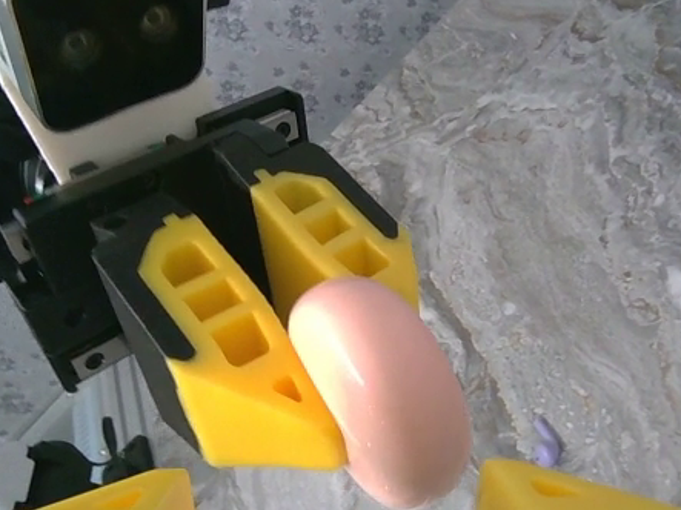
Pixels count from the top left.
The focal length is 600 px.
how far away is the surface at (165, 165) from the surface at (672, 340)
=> about 33.7 centimetres
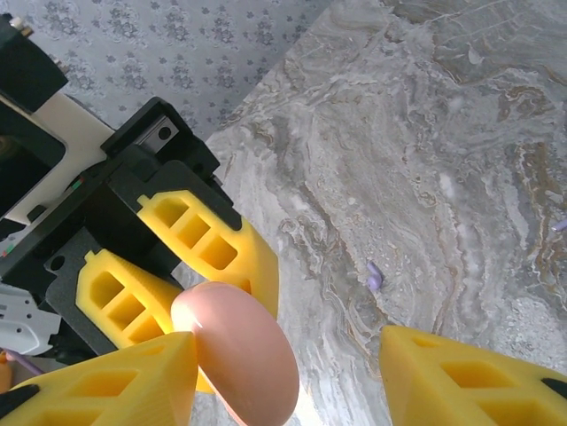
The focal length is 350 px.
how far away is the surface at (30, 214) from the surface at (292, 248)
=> about 35.6 centimetres
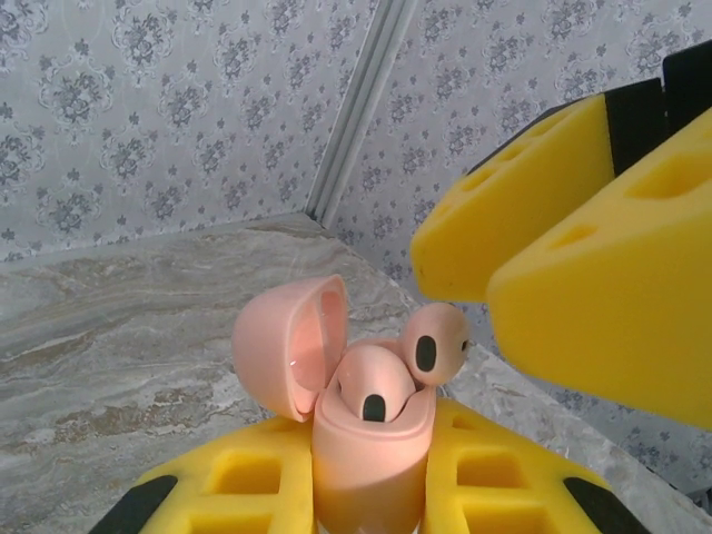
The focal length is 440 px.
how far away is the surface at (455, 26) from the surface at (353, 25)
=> about 15.2 centimetres
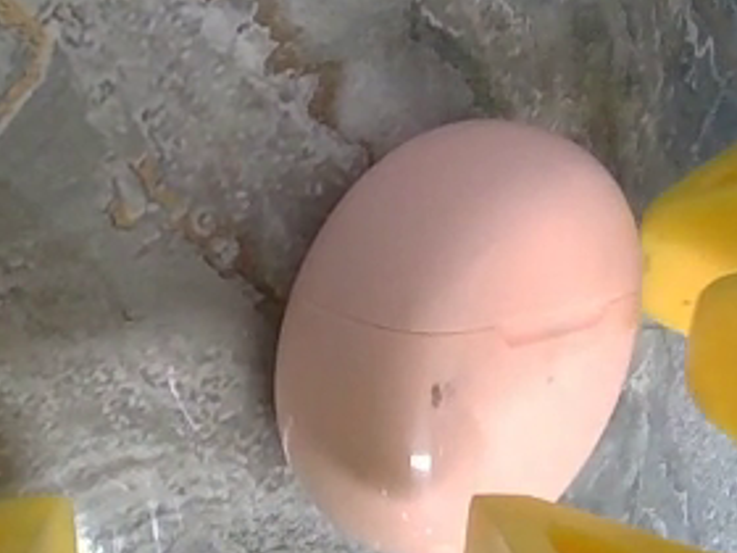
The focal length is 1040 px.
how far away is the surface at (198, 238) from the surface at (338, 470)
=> about 2.7 centimetres
